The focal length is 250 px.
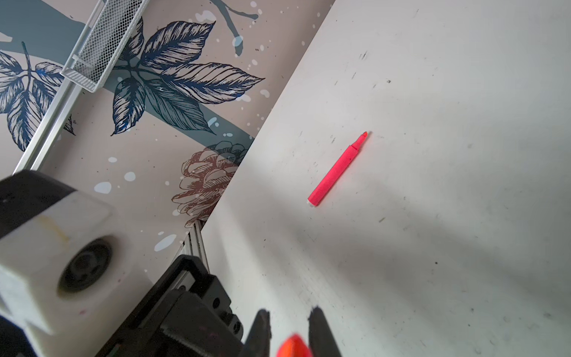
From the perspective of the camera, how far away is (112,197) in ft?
2.017

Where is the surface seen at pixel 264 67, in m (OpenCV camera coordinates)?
(-0.054, -0.273, 0.659)

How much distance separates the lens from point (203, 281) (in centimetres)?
16.7

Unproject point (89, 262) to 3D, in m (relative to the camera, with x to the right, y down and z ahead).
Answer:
(-0.071, 0.029, 0.092)

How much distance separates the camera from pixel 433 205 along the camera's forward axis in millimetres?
237

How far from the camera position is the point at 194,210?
70.8cm

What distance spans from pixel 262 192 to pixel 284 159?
7.5 cm

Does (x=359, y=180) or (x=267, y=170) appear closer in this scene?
(x=359, y=180)

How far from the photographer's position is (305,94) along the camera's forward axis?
20.81 inches

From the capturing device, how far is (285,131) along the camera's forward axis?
529 mm

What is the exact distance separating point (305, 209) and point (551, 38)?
0.305 m

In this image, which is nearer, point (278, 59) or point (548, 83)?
point (548, 83)

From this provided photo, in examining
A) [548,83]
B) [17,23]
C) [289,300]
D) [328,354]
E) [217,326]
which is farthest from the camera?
[17,23]

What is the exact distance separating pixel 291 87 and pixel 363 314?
0.485 meters

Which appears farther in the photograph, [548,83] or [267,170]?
[267,170]

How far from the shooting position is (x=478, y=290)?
18.7 cm

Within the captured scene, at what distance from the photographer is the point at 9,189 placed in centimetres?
8.4

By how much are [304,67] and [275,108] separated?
4.34 inches

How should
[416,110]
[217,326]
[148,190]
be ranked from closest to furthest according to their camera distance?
[217,326] → [416,110] → [148,190]

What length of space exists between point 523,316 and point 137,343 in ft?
0.767

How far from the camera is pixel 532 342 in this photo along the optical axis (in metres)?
0.156

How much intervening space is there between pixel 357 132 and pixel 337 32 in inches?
11.43

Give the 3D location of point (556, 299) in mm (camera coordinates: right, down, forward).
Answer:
(172, 72, 156)
